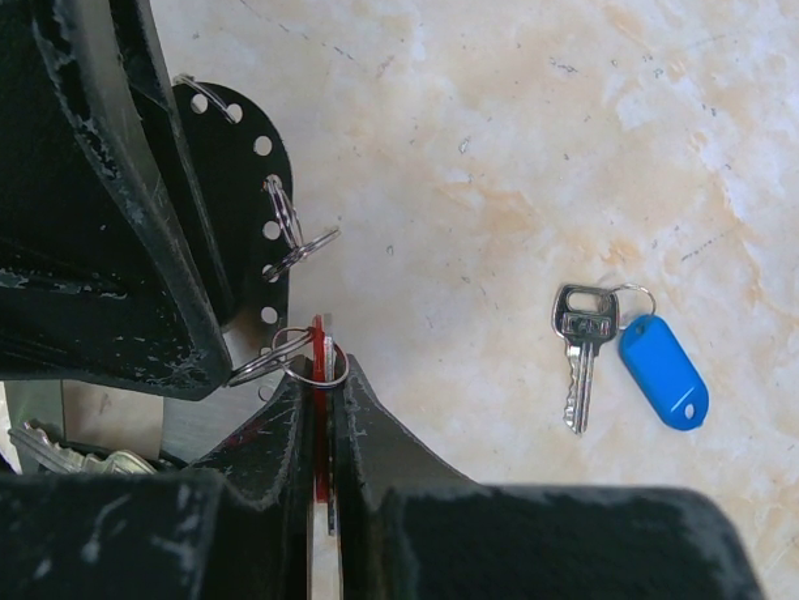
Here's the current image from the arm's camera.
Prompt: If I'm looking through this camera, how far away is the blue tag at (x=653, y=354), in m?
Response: Its depth is about 0.203 meters.

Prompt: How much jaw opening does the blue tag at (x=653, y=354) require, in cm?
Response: I'd say 2.1 centimeters.

